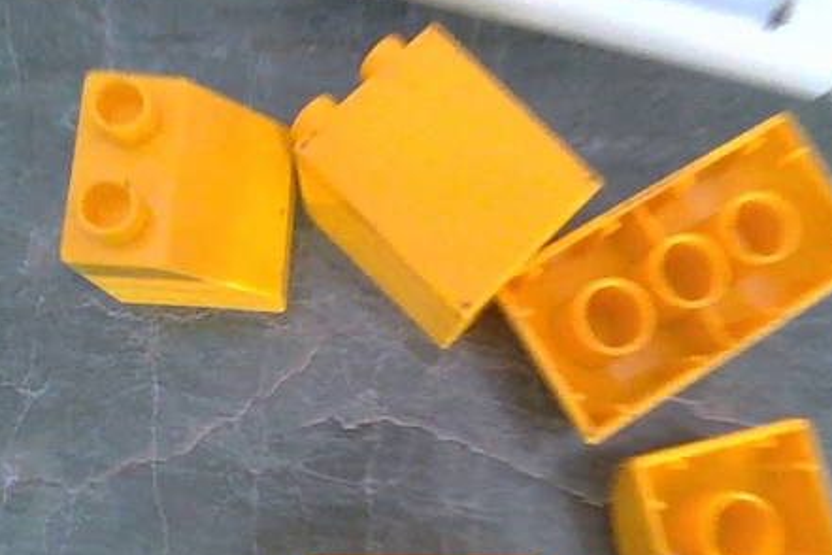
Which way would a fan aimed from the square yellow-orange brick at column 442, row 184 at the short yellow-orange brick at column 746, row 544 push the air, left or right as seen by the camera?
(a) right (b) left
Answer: a
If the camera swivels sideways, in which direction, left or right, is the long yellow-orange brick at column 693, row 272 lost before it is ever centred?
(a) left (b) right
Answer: a
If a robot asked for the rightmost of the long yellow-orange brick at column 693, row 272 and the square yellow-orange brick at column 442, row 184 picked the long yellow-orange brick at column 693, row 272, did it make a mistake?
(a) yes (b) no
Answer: b
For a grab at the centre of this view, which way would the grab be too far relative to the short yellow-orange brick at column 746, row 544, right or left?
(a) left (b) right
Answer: a
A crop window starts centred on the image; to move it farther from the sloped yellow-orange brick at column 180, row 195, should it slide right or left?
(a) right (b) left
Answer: a
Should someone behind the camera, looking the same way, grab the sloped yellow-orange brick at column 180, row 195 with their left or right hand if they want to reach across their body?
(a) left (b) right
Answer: b
